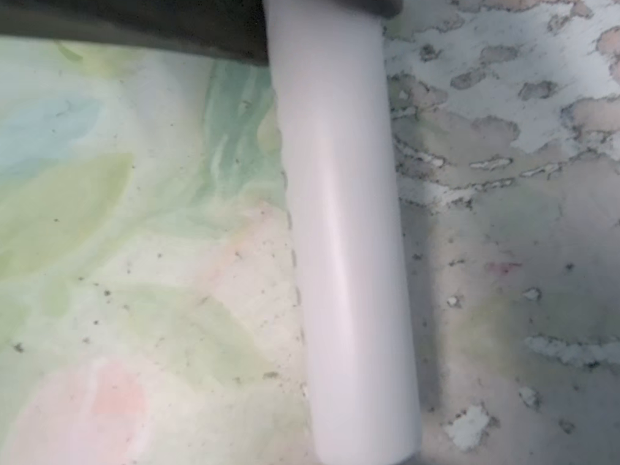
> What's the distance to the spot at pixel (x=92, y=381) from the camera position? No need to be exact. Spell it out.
Twelve centimetres
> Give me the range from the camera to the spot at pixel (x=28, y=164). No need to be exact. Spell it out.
Thirteen centimetres
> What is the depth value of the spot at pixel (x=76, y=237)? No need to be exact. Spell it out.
Thirteen centimetres
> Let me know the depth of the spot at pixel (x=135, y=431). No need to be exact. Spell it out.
Eleven centimetres
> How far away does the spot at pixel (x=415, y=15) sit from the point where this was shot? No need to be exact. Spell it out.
Thirteen centimetres
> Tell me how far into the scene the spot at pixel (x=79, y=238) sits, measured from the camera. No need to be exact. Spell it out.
Twelve centimetres
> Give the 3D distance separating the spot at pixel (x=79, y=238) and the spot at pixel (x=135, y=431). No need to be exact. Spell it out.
Five centimetres
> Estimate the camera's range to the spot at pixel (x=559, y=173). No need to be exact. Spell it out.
Twelve centimetres
